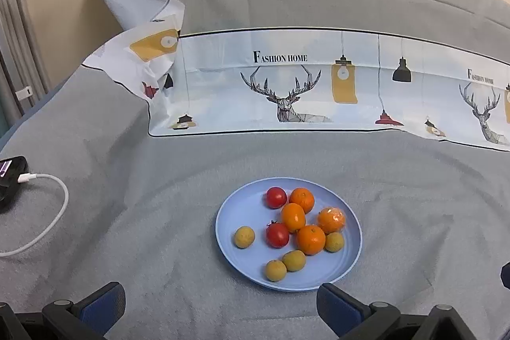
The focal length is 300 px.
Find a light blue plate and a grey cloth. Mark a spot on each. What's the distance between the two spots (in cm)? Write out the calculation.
Light blue plate: at (243, 207), depth: about 42.3 cm
Grey cloth: at (443, 213), depth: about 39.3 cm
Offset in the image plane: about 34.0 cm
Depth offset = 42.3 - 39.3 = 3.0 cm
Straight-line distance = sqrt(offset in the image plane^2 + depth offset^2) = sqrt(34.0^2 + 3.0^2) = 34.1 cm
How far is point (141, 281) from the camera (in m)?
0.351
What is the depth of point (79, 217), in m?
0.318
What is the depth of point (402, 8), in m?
0.481
